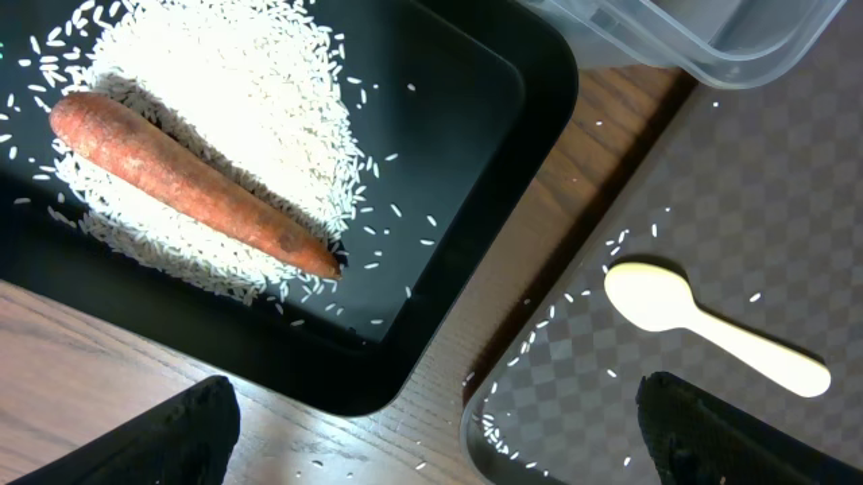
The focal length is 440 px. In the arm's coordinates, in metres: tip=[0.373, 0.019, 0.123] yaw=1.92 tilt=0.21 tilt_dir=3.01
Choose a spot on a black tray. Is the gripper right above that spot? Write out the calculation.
Black tray: pixel (472, 128)
Spot straight below the gripper: (407, 242)
Offset right in the image ≈ 0.031 m
Offset up in the image ≈ 0.056 m
Image right, in the arm's axes = (cos(yaw), sin(yaw)) = (cos(1.92), sin(1.92)) = (-0.342, 0.940)
Image up, in the arm's axes = (-sin(yaw), cos(yaw)) = (-0.940, -0.342)
Move = offset right × image right + offset up × image up = 0.031 × (-0.342, 0.940) + 0.056 × (-0.940, -0.342) = (-0.063, 0.010) m
Goal = tip + move = (0.373, 0.019) + (-0.063, 0.010) = (0.310, 0.029) m
Length of the move = √((-0.063)² + 0.010²) = 0.064 m
Lined up (within 0.02 m)? 0.064 ≥ 0.02, so no
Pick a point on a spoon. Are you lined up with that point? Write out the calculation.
Spoon: pixel (649, 291)
Spot straight below the gripper: (407, 242)
Offset right in the image ≈ 0.130 m
Offset up in the image ≈ -0.028 m
Image right, in the arm's axes = (cos(yaw), sin(yaw)) = (cos(1.92), sin(1.92)) = (-0.342, 0.940)
Image up, in the arm's axes = (-sin(yaw), cos(yaw)) = (-0.940, -0.342)
Move = offset right × image right + offset up × image up = 0.130 × (-0.342, 0.940) + (-0.028) × (-0.940, -0.342) = (-0.018, 0.132) m
Goal = tip + move = (0.373, 0.019) + (-0.018, 0.132) = (0.355, 0.151) m
Length of the move = √((-0.018)² + 0.132²) = 0.133 m
Lined up (within 0.02 m)? 0.133 ≥ 0.02, so no
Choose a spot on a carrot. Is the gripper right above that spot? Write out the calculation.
Carrot: pixel (103, 130)
Spot straight below the gripper: (407, 242)
Offset right in the image ≈ -0.118 m
Offset up in the image ≈ 0.055 m
Image right, in the arm's axes = (cos(yaw), sin(yaw)) = (cos(1.92), sin(1.92)) = (-0.342, 0.940)
Image up, in the arm's axes = (-sin(yaw), cos(yaw)) = (-0.940, -0.342)
Move = offset right × image right + offset up × image up = -0.118 × (-0.342, 0.940) + 0.055 × (-0.940, -0.342) = (-0.011, -0.130) m
Goal = tip + move = (0.373, 0.019) + (-0.011, -0.130) = (0.362, -0.111) m
Length of the move = √((-0.011)² + (-0.130)²) = 0.130 m
Lined up (within 0.02 m)? 0.130 ≥ 0.02, so no
